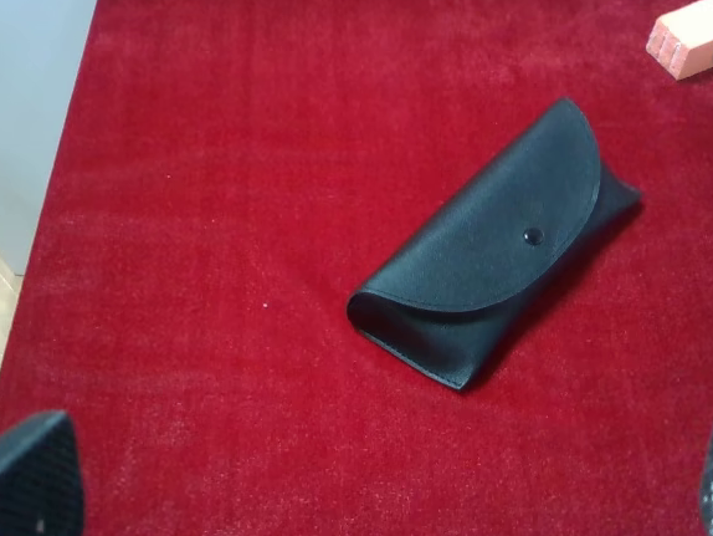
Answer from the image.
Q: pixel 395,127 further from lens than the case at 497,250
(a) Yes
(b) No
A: a
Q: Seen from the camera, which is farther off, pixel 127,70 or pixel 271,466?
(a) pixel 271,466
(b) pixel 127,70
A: b
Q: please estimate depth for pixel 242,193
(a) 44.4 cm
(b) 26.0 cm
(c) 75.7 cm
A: a
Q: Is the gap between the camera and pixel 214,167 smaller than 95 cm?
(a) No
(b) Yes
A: b
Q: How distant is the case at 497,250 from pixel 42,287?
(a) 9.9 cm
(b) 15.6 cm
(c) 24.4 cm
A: c
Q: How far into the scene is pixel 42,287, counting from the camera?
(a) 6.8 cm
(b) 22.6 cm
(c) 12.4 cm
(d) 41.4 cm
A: d
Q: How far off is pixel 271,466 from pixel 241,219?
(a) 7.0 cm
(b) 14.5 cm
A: b
